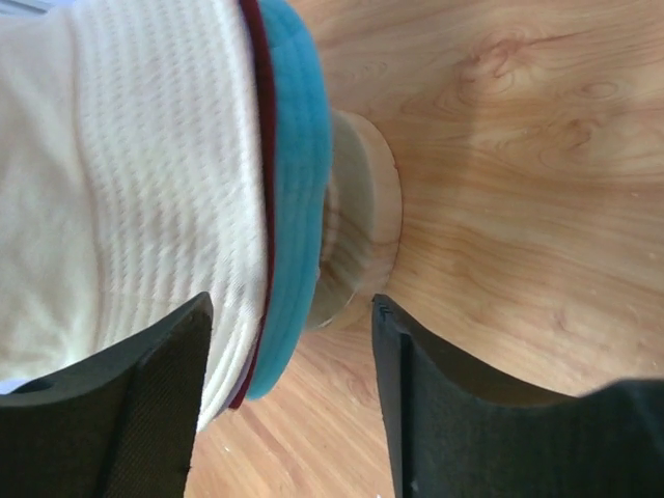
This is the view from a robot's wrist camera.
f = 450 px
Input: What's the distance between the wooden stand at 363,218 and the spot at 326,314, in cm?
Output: 7.0
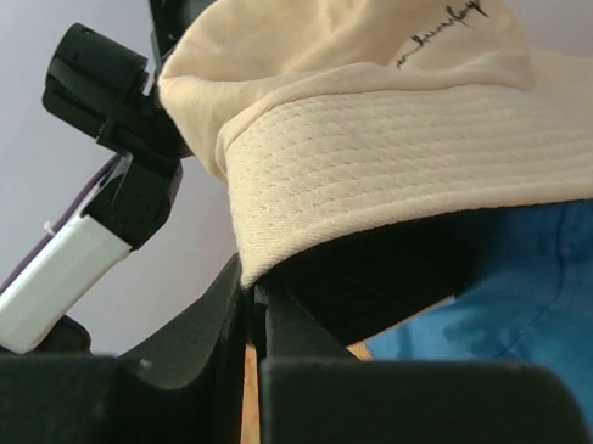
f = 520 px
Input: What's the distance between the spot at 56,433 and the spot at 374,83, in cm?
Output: 13.1
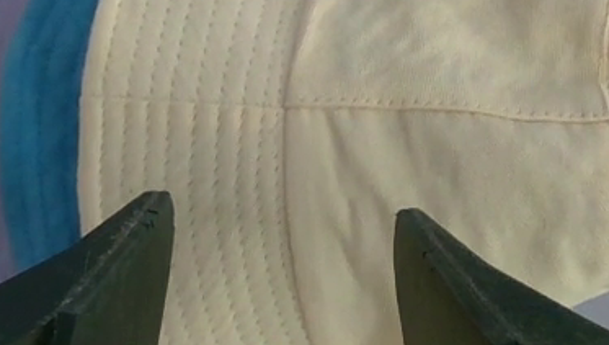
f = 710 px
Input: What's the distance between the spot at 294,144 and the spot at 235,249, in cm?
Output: 3.4
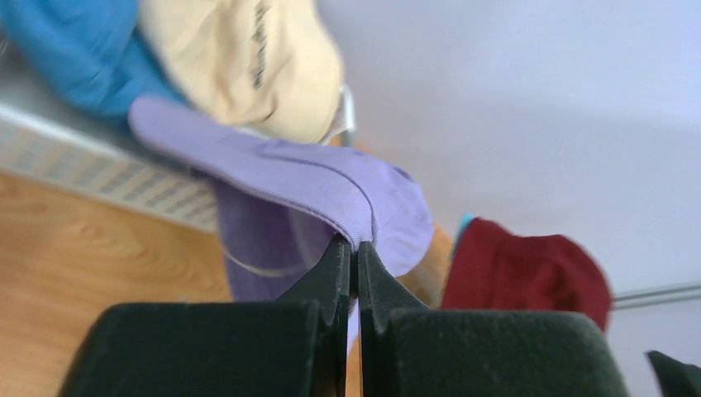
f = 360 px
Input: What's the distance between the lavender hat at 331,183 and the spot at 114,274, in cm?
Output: 19.4
